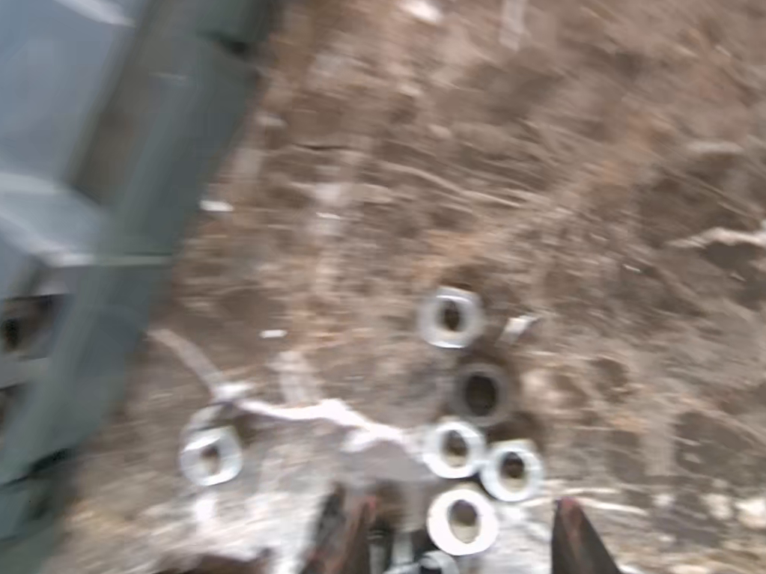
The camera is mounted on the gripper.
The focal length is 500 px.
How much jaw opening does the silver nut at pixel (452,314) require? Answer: 0.026 meters
